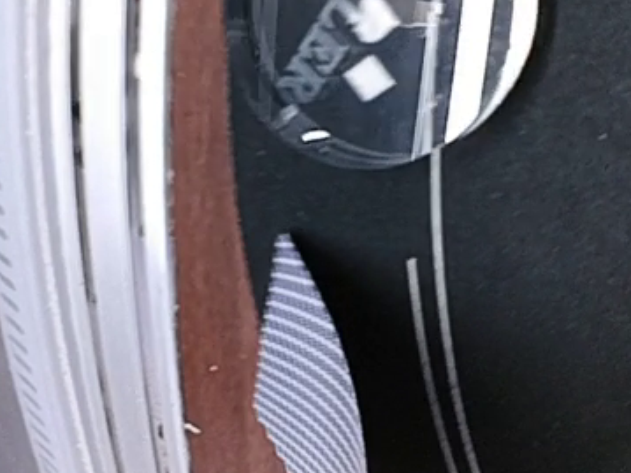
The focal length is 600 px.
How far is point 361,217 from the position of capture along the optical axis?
0.387 ft

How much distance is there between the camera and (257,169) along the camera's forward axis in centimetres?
13.1

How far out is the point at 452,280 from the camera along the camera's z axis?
11.0cm

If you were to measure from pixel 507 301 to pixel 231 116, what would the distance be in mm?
72

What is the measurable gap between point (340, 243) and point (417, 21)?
0.049 metres

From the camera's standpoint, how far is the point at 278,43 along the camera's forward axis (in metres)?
0.110

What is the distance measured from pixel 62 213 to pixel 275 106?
4.46 inches

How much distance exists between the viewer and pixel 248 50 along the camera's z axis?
114mm

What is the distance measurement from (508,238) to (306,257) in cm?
4.6

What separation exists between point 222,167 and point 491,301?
71 mm

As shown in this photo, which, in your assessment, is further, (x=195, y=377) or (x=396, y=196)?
(x=195, y=377)

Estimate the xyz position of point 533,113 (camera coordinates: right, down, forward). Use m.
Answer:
(0.035, -0.020, 0.091)

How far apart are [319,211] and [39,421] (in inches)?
8.71

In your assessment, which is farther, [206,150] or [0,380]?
[0,380]

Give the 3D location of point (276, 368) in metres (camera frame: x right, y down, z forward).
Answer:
(-0.008, 0.028, 0.126)

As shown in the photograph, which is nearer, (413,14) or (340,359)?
(413,14)

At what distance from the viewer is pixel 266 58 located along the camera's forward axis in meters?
0.112

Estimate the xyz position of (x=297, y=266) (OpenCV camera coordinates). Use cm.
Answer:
(-0.4, 0.6, 12.6)

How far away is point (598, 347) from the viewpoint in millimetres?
96

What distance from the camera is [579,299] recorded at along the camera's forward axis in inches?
3.77

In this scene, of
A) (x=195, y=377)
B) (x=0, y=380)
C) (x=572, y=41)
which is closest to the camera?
(x=572, y=41)

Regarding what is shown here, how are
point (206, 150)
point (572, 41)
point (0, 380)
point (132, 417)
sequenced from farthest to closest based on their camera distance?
1. point (0, 380)
2. point (132, 417)
3. point (206, 150)
4. point (572, 41)

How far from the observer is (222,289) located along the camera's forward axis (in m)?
0.155
